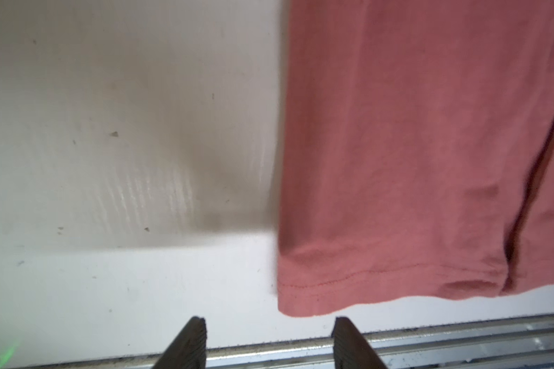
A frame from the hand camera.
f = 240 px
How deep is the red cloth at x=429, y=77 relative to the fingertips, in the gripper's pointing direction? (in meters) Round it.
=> 0.05 meters
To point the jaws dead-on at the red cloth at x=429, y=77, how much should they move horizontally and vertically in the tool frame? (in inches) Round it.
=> right by 3 inches and up by 3 inches
